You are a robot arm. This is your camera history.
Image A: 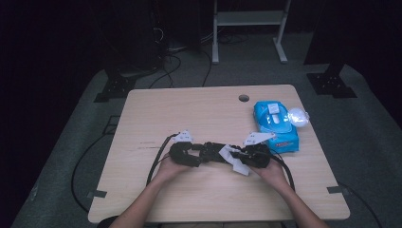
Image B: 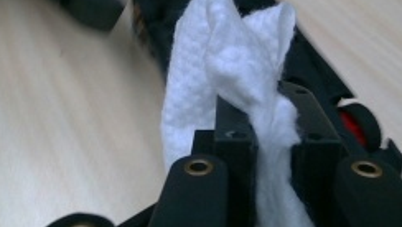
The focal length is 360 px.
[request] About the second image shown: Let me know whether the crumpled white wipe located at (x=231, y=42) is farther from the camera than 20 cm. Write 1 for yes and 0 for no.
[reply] 0
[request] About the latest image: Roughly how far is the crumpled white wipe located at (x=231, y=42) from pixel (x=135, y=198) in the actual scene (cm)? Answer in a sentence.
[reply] The distance is about 9.1 cm.
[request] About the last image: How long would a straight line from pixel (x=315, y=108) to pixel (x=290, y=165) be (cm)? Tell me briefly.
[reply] roughly 1.6 cm
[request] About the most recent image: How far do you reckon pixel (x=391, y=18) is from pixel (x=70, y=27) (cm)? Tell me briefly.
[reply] About 18.7 cm, straight-line.
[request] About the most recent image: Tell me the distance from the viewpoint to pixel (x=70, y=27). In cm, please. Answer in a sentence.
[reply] Its depth is about 21.1 cm.
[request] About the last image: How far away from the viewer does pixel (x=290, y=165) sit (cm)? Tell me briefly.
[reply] Maybe 8.1 cm.
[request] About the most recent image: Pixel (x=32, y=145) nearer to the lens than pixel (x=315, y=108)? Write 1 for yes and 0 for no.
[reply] 0
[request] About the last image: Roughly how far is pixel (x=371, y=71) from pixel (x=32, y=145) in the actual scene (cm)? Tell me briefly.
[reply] Approximately 17.0 cm.
